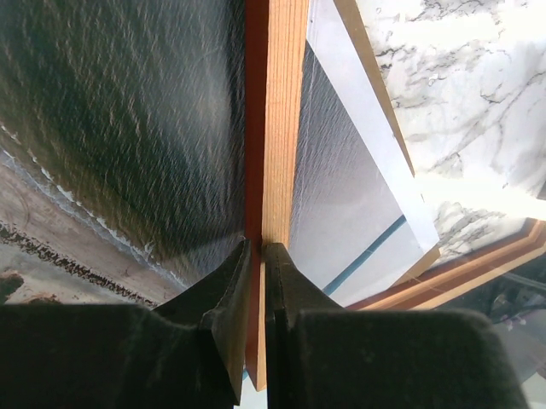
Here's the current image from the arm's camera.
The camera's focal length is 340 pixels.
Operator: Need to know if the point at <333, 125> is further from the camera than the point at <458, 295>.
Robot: No
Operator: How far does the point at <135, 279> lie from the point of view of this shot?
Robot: 15.0 cm
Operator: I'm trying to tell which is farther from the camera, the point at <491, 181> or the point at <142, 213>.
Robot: The point at <491, 181>
